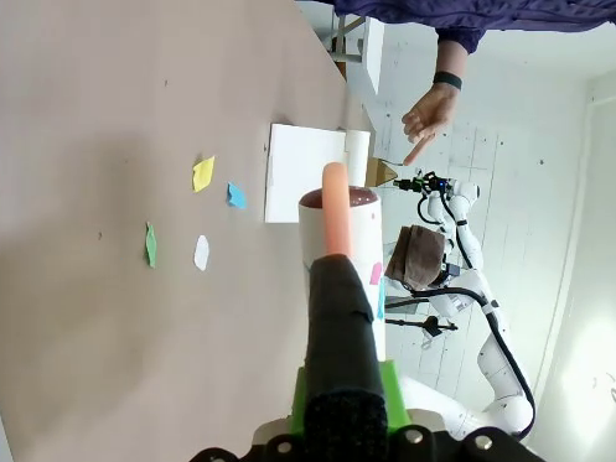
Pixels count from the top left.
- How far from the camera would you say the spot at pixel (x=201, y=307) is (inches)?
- around 12.9 inches
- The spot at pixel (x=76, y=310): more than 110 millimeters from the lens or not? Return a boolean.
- true
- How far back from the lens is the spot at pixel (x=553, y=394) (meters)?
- around 3.572 meters
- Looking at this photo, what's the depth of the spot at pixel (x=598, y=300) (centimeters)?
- around 307.7 centimeters
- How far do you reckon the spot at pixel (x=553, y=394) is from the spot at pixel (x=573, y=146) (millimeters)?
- around 2384 millimeters
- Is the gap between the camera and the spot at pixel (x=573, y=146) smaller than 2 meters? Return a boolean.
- false
